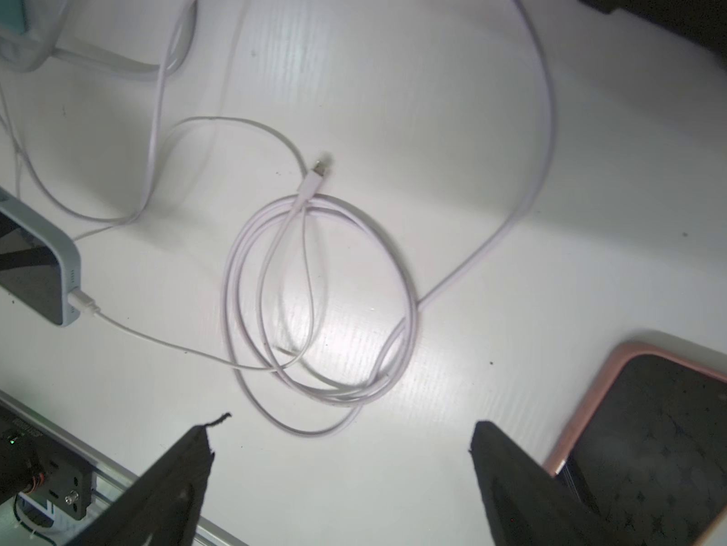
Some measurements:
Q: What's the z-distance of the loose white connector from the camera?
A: 20.4 centimetres.
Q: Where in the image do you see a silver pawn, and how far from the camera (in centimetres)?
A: No silver pawn visible.
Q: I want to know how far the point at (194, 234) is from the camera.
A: 23.7 centimetres.
